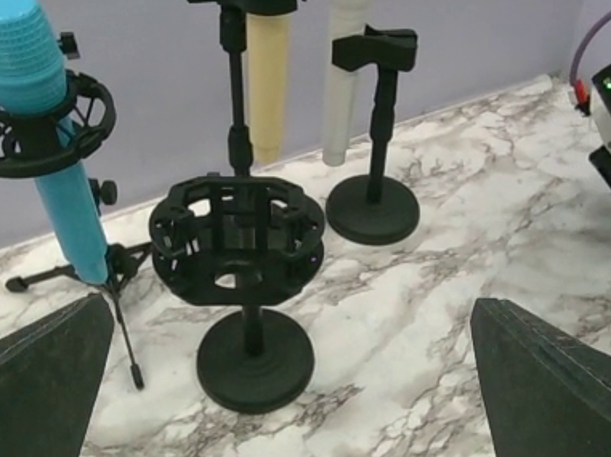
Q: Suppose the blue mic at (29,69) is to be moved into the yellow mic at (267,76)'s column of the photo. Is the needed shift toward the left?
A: No
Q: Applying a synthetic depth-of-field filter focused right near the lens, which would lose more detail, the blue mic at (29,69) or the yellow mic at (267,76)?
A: The yellow mic
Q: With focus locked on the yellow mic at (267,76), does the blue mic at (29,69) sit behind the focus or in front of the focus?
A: In front of the focus
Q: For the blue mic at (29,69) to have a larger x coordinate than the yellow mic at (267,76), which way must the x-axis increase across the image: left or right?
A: Left
